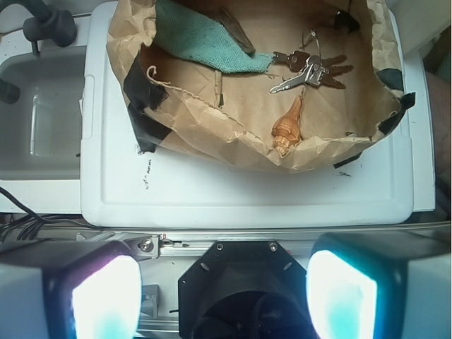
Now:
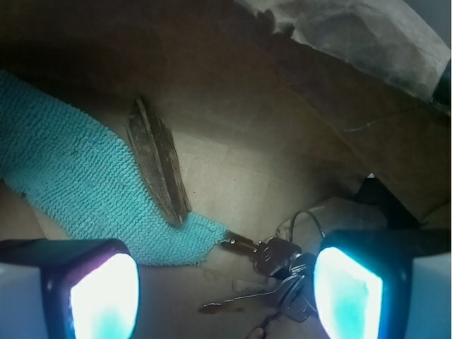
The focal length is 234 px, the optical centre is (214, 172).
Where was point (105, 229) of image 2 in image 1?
[225, 60]
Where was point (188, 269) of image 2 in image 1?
[261, 74]
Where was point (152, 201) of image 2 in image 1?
[239, 46]
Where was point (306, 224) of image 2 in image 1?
[311, 44]
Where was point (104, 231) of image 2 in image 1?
[224, 61]
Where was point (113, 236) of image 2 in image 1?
[228, 62]
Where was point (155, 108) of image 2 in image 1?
[229, 10]
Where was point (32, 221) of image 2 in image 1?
[194, 69]
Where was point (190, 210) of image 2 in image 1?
[255, 50]
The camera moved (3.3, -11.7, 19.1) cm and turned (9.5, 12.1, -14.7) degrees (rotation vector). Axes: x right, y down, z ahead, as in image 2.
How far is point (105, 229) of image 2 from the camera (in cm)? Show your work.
Match in image 1: (225, 60)
Lens distortion: small
Corrected for the turn = (225, 60) rotated by (-9.5, -12.1, 14.7) degrees = (198, 104)
Disparity in y = 104 − 229 = -125 px
Pixels from centre = 104 − 172 = -68 px
Depth = (focal length × move down − pixels from centre × move ahead) ÷ disparity = (234 × (-11.7) − (-68) × 19.1) ÷ (-125) = (-2737.8 − (-1298.8)) ÷ (-125) = -1439 ÷ (-125) = 11.5 cm
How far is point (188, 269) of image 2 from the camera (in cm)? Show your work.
Match in image 1: (261, 74)
Lens distortion: small
Corrected for the turn = (261, 74) rotated by (-9.5, -12.1, 14.7) degrees = (227, 126)
Disparity in y = 126 − 269 = -143 px
Pixels from centre = 126 − 172 = -46 px
Depth = (focal length × move down − pixels from centre × move ahead) ÷ disparity = (234 × (-11.7) − (-46) × 19.1) ÷ (-143) = (-2737.8 − (-878.6)) ÷ (-143) = -1859.2 ÷ (-143) = 13.0 cm
